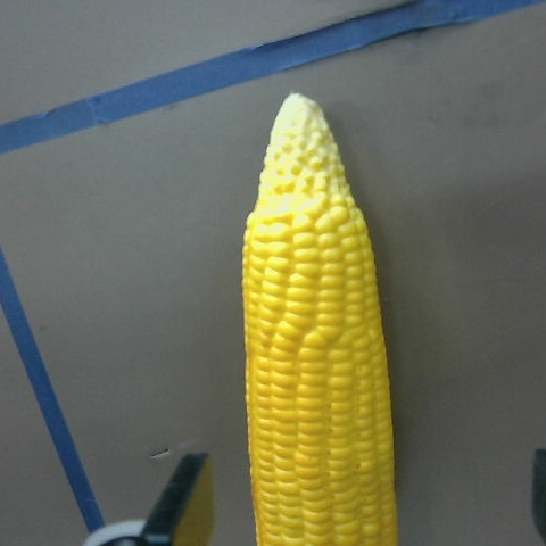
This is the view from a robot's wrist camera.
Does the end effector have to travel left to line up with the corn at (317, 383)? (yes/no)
yes
